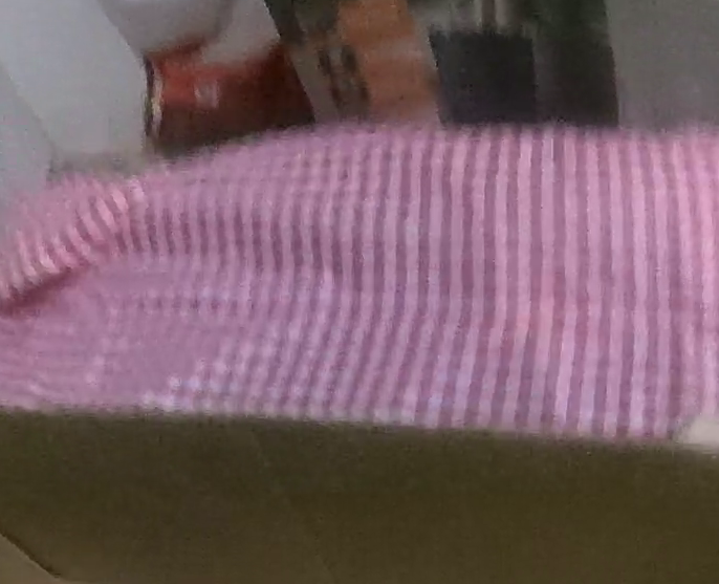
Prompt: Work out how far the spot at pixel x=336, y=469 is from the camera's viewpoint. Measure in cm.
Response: 15.2

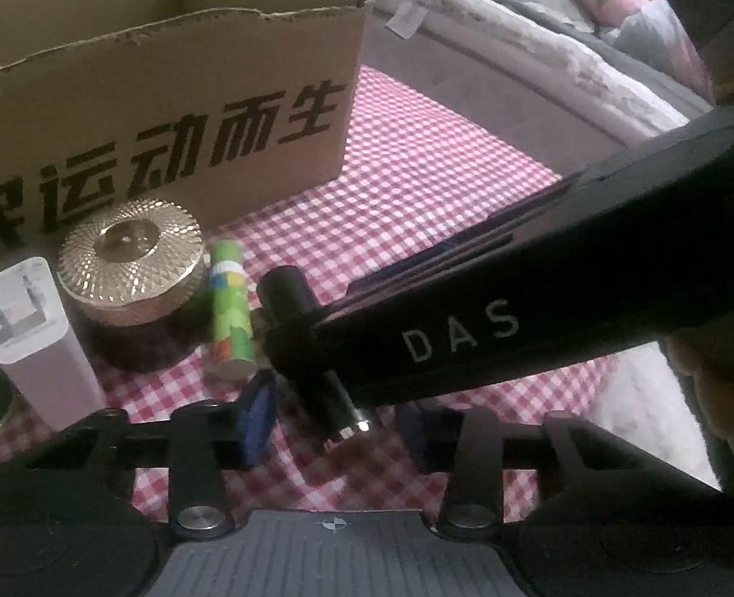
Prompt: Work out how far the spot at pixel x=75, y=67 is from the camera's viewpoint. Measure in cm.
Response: 11.1

